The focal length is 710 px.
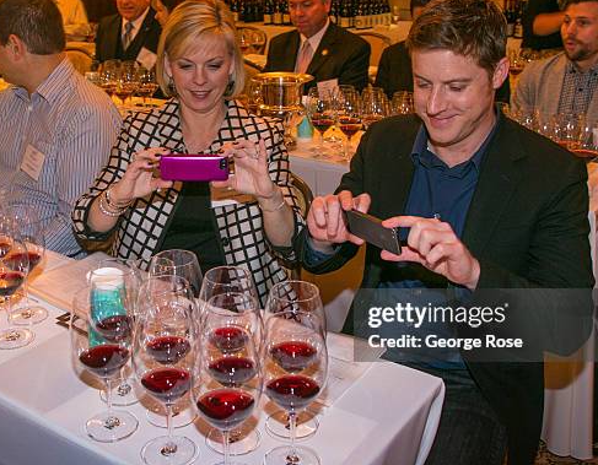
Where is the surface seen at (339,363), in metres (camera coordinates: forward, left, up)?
(1.56, -0.09, -0.29)

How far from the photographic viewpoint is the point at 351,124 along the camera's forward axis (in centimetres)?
352

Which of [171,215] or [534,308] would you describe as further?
[171,215]

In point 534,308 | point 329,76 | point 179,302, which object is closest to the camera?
point 179,302

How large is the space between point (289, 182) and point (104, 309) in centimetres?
114

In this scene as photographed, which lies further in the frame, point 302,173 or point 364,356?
point 302,173

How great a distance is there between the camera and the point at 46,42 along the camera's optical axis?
2.78 metres

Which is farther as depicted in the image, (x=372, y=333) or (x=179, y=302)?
(x=372, y=333)

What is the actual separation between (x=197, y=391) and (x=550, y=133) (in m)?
2.29

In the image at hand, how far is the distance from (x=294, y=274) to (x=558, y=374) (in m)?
1.03

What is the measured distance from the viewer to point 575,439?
267 centimetres

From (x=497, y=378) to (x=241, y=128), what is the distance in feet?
3.98

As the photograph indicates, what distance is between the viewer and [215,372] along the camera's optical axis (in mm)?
1249

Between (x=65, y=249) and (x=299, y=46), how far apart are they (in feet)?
10.6

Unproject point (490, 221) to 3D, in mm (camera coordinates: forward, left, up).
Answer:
(1829, -490, 28)

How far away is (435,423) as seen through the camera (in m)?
1.53

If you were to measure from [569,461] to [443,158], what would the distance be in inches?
55.9

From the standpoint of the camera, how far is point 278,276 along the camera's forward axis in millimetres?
2477

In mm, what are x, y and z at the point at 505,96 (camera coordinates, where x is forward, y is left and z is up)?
(4896, -1414, 935)

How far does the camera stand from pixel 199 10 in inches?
92.9

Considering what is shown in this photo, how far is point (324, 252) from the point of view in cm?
196

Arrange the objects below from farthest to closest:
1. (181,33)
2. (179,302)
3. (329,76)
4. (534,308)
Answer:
(329,76) → (181,33) → (534,308) → (179,302)

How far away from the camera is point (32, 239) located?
1807 millimetres
